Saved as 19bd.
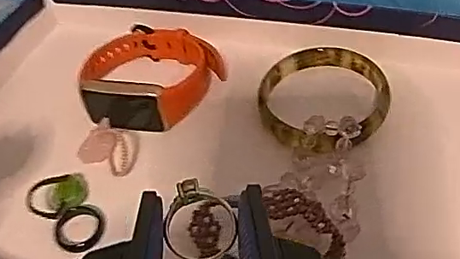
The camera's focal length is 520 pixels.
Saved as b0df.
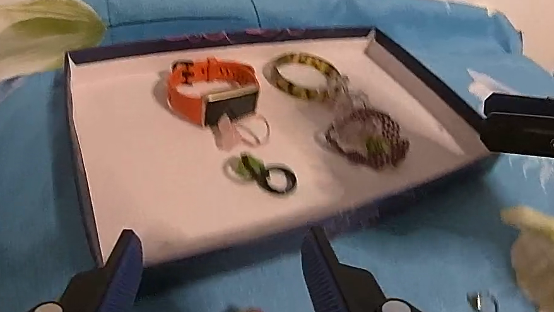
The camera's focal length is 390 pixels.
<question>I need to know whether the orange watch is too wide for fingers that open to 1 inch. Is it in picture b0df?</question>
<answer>yes</answer>
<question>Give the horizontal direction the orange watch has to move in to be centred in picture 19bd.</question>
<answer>right</answer>
